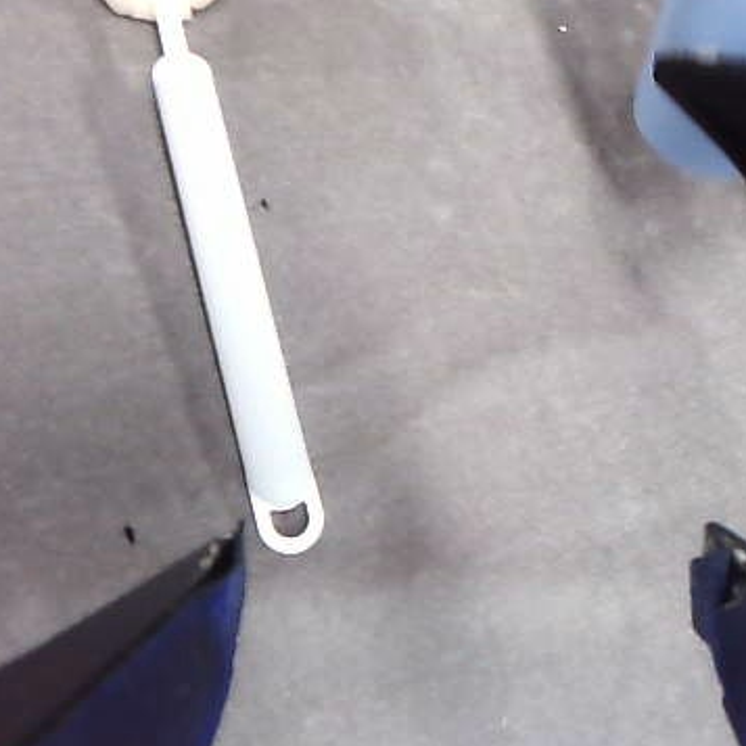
> If the brush at (228, 324) were knocked straight sideways toward the closer of the photo's left and right edges, which edge would it head for, left or right?
left
> If this photo were mirrored left to right, would the brush at (228, 324) end up on the left half?
no
